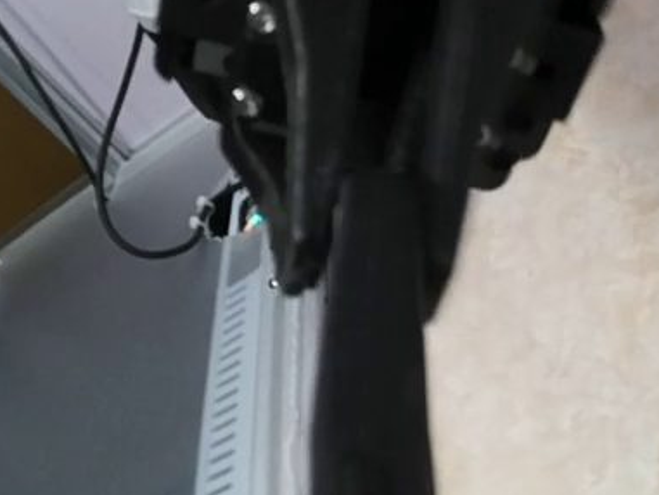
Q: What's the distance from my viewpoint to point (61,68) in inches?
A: 32.1
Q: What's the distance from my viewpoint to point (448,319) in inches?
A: 16.7
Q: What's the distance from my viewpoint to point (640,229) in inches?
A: 15.0
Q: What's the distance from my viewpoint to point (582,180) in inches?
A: 16.9
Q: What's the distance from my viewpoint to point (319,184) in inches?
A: 5.6
